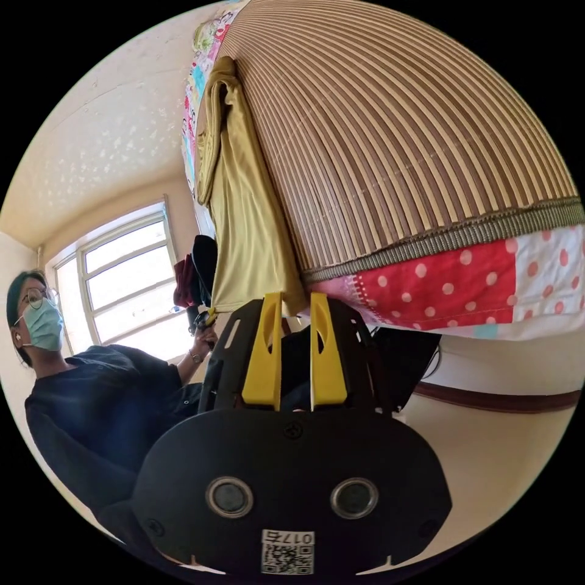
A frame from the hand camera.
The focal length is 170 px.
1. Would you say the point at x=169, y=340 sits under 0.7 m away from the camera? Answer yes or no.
No.
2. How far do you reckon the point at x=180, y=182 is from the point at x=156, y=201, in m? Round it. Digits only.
0.3
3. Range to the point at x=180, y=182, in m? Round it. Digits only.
1.5
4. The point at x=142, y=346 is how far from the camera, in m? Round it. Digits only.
1.5
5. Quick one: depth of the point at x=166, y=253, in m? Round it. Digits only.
1.6
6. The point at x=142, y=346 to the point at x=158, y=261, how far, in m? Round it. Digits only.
1.0
